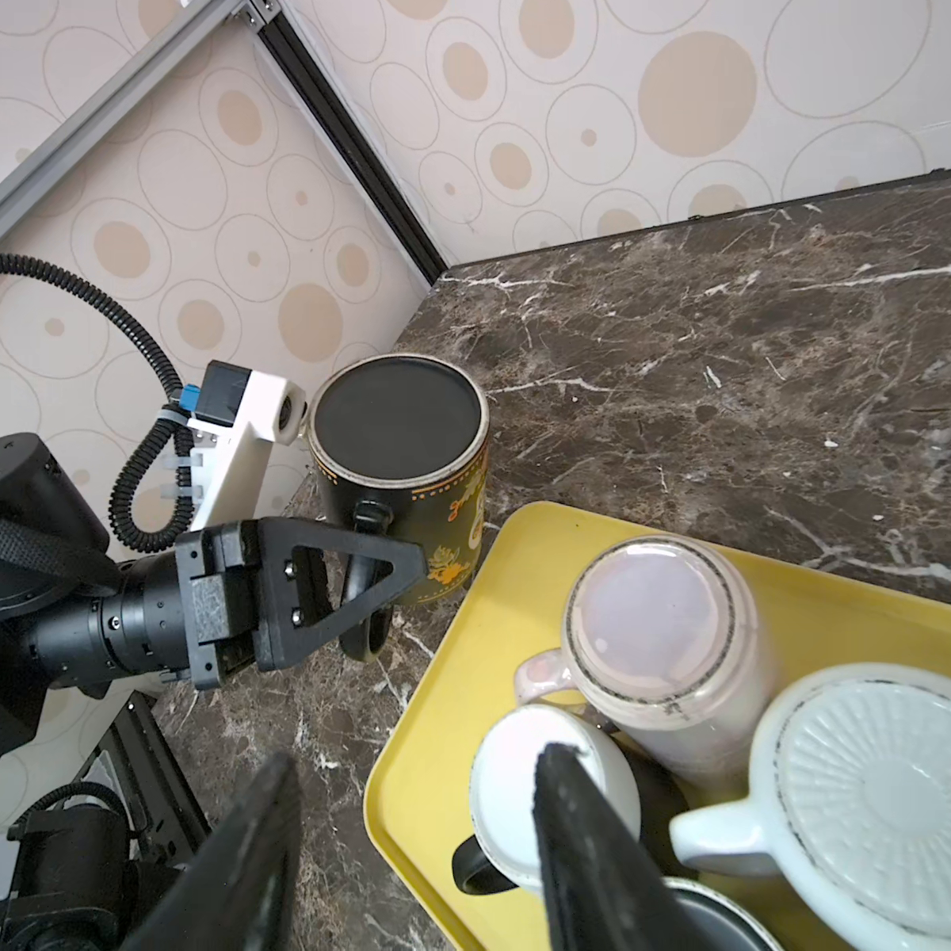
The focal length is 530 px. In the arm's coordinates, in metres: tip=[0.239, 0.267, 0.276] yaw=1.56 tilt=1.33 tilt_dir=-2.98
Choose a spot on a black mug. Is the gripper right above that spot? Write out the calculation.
Black mug: pixel (401, 410)
Spot straight below the gripper: (745, 949)
Gap right in the image ≈ -0.054 m
Gap up in the image ≈ 0.206 m
Image right, in the arm's axes = (cos(yaw), sin(yaw)) = (cos(1.56), sin(1.56)) = (0.011, 1.000)
Image up, in the arm's axes = (-sin(yaw), cos(yaw)) = (-1.000, 0.011)
Move = gap right × image right + gap up × image up = -0.054 × (0.011, 1.000) + 0.206 × (-1.000, 0.011) = (-0.207, -0.052) m
Target = tip + move = (0.239, 0.267) + (-0.207, -0.052) = (0.032, 0.215) m
Length of the move = √((-0.207)² + (-0.052)²) = 0.213 m
Lined up (within 0.02 m)? 0.213 ≥ 0.02, so no
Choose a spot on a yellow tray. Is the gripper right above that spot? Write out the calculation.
Yellow tray: pixel (850, 622)
Spot straight below the gripper: (745, 949)
Gap right in the image ≈ 0.105 m
Gap up in the image ≈ 0.118 m
Image right, in the arm's axes = (cos(yaw), sin(yaw)) = (cos(1.56), sin(1.56)) = (0.011, 1.000)
Image up, in the arm's axes = (-sin(yaw), cos(yaw)) = (-1.000, 0.011)
Move = gap right × image right + gap up × image up = 0.105 × (0.011, 1.000) + 0.118 × (-1.000, 0.011) = (-0.117, 0.106) m
Target = tip + move = (0.239, 0.267) + (-0.117, 0.106) = (0.122, 0.373) m
Length of the move = √((-0.117)² + 0.106²) = 0.158 m
Lined up (within 0.02 m)? 0.158 ≥ 0.02, so no
